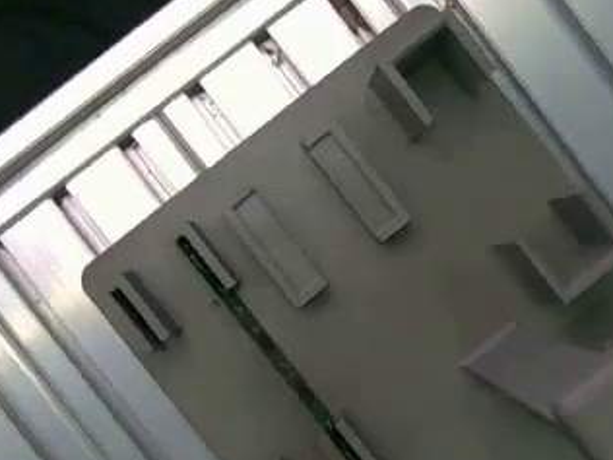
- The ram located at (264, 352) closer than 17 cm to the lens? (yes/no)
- No.
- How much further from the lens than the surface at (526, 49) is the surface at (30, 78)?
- 82.2 cm.
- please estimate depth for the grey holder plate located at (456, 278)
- 35.2 cm.
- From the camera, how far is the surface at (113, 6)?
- 118.8 cm.
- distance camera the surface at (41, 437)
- 35.7 cm.
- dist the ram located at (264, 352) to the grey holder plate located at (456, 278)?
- 9.4 cm.
